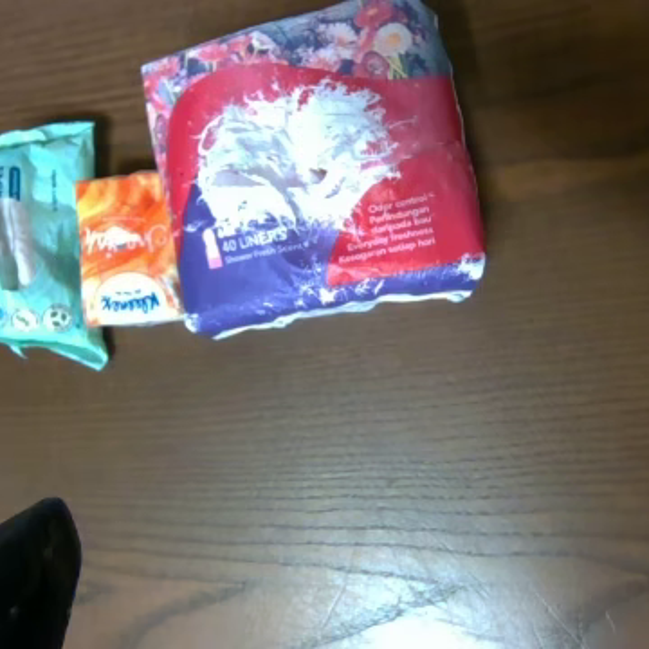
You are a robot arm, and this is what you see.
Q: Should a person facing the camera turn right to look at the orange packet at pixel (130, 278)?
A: Yes.
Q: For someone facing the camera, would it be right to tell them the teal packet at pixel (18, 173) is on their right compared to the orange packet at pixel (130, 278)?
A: Yes.
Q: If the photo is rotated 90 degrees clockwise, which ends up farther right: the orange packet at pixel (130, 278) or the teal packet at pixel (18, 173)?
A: The teal packet.
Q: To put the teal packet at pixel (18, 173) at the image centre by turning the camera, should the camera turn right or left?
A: Left.
